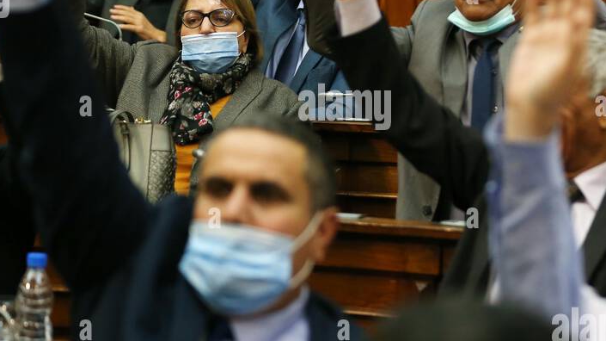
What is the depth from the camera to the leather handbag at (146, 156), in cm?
387.7
